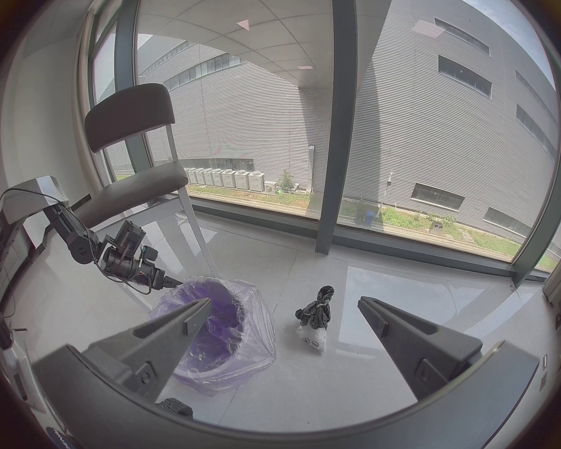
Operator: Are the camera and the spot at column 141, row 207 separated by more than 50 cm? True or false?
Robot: False.
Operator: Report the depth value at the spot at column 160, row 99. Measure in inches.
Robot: 17.0 in.
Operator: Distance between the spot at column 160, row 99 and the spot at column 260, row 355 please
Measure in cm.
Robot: 88.2 cm.
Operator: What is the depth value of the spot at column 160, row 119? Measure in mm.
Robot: 474 mm.
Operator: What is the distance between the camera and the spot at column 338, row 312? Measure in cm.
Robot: 48.6 cm.
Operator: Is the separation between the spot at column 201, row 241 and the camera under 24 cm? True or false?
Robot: False.
